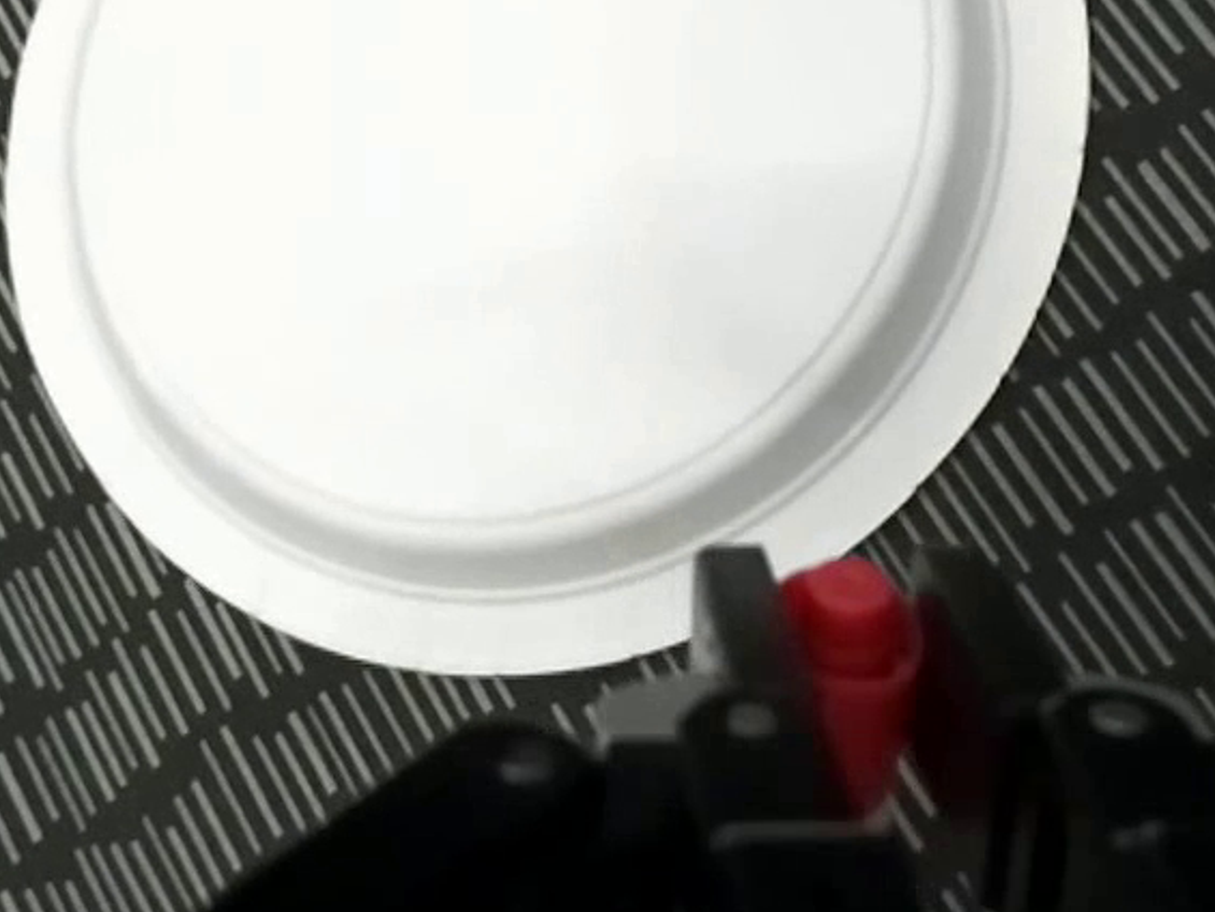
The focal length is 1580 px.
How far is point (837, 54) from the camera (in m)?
0.346
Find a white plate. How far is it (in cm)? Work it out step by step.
Location: (551, 95)
Edges: (9, 186), (1074, 186)
Size in the image = 1074 - 9 = 1065 px
Physical size ≈ 25.4 cm
Depth = focal length × physical size / size in the image = 1580 × 25.4 / 1065 = 37.7 cm
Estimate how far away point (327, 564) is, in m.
0.363
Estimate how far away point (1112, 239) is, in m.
0.329
